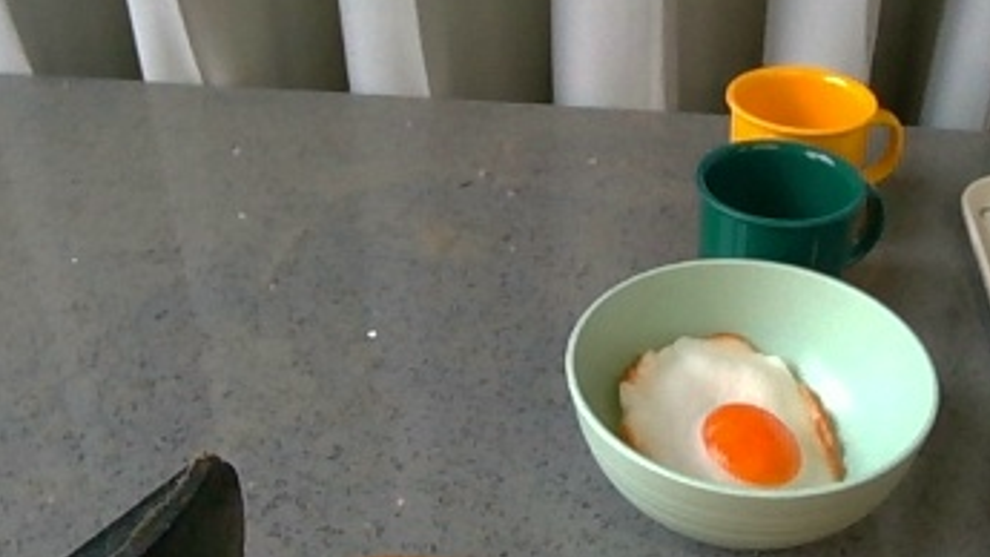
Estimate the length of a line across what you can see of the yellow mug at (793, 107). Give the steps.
True size ~ 9.6 cm
Opposite edges: (730, 88), (903, 142)
Size in the image = sqrt((903 - 730)**2 + (142 - 88)**2) = 181 px
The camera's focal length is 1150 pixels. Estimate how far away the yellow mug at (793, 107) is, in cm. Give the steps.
Distance = focal length * true size / size in the image = 1150 * 9.6 / 181 = 61.0 cm
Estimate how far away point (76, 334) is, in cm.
51.0
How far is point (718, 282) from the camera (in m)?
0.468
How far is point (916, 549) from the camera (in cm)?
40.8
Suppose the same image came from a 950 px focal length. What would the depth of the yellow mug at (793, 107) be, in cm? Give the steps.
Distance = focal length * true size / size in the image = 950 * 9.6 / 181 = 50.4 cm
